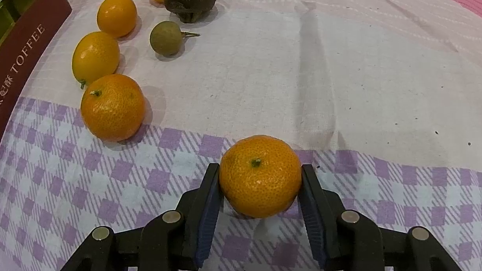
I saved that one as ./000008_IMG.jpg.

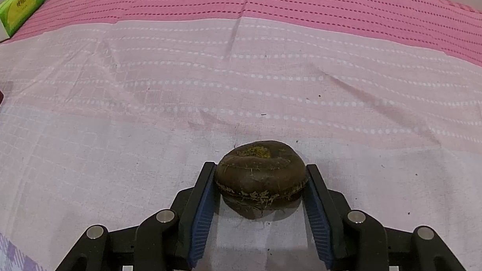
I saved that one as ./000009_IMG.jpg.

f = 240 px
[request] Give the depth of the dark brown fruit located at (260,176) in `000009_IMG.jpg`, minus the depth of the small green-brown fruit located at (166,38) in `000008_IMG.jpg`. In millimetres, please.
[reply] -55 mm.
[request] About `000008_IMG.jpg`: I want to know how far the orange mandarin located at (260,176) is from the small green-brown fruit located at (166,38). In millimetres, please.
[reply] 114 mm.
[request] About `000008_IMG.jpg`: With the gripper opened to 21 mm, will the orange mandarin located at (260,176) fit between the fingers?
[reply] No.
